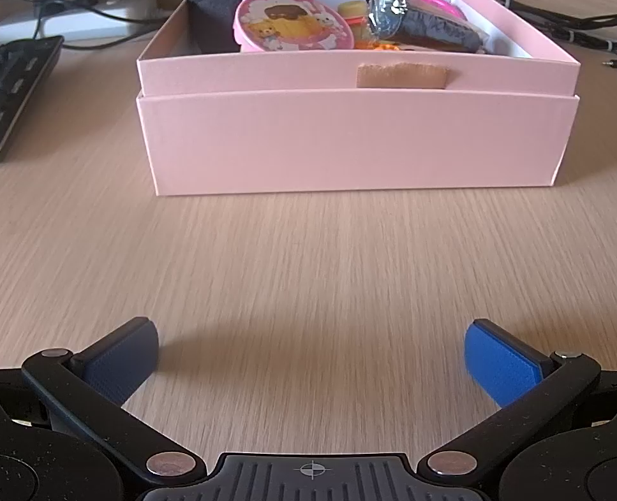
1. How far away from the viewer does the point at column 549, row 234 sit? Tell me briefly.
Roughly 19.7 centimeters.
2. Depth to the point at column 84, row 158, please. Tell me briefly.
Roughly 24.2 centimeters.
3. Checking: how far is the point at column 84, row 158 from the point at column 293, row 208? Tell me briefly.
roughly 12.7 centimeters
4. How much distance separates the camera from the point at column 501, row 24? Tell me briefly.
Maybe 24.6 centimeters.
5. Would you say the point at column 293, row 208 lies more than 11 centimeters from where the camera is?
Yes.
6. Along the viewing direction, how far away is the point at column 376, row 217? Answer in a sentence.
It's about 20.6 centimeters away.
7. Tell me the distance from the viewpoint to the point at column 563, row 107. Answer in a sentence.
It's roughly 18.9 centimeters from the lens.
